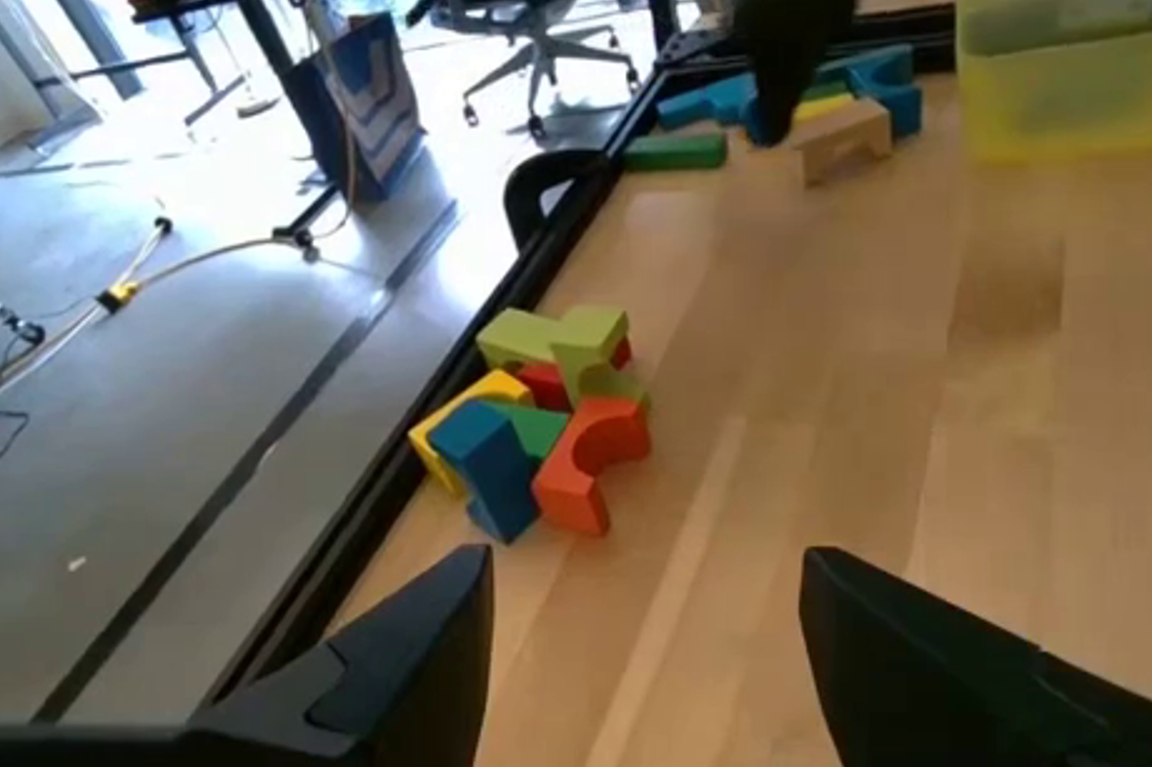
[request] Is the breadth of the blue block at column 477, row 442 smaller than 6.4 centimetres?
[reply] Yes
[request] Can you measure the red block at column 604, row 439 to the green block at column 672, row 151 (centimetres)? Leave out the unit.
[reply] 29.7
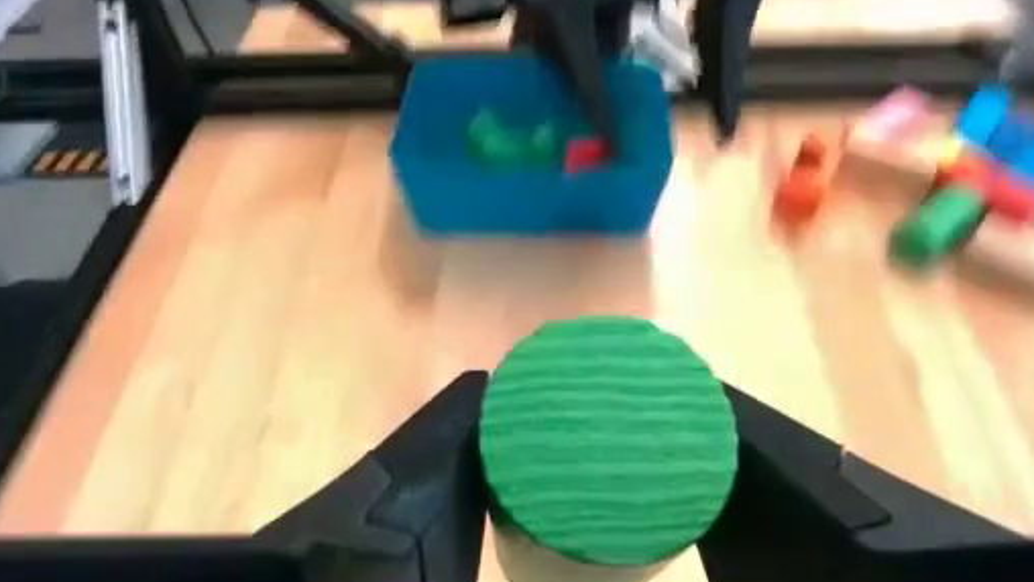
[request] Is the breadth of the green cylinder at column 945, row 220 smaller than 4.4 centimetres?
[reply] Yes
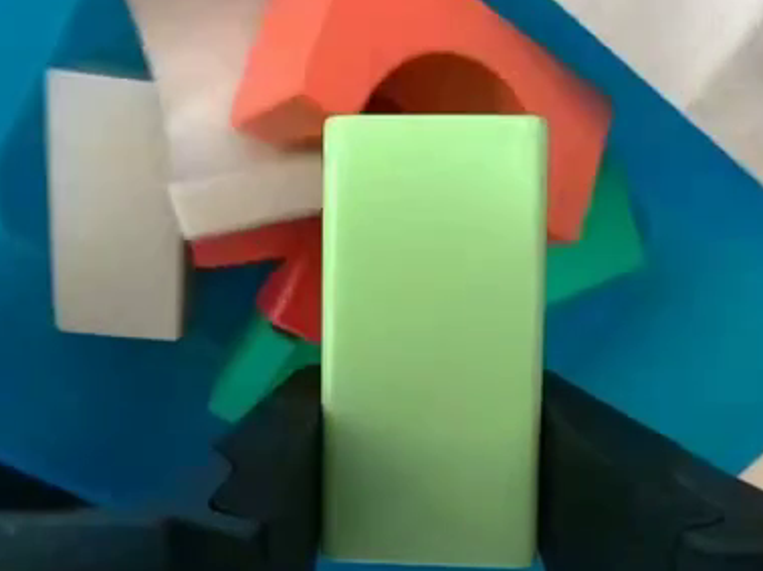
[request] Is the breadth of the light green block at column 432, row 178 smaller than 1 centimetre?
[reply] No
